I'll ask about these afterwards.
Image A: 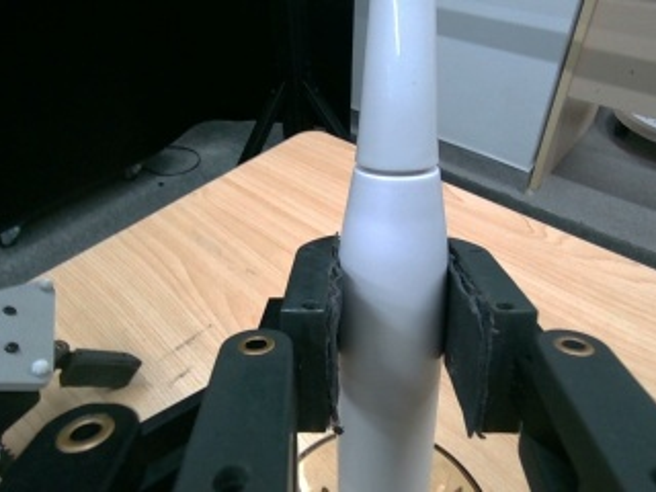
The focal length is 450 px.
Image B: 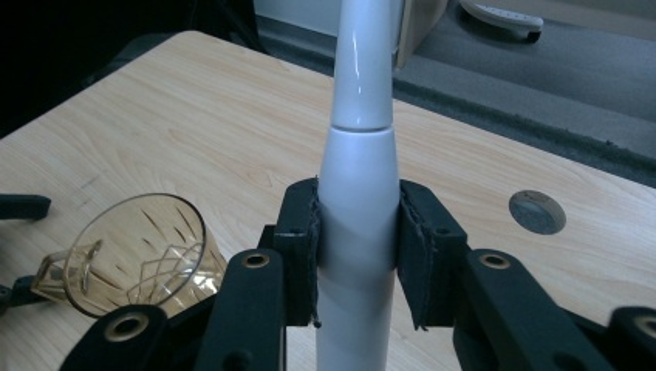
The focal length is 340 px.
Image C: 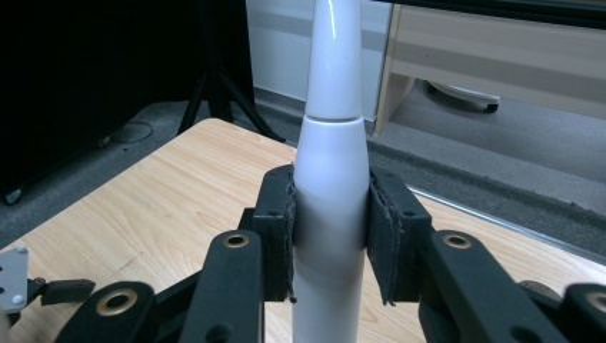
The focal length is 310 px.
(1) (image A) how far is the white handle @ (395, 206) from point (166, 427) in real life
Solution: about 5.1 centimetres
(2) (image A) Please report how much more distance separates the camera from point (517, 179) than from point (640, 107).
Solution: about 31.3 centimetres
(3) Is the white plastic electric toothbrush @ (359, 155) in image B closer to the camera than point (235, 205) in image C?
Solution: yes
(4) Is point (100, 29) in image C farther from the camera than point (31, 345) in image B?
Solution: yes
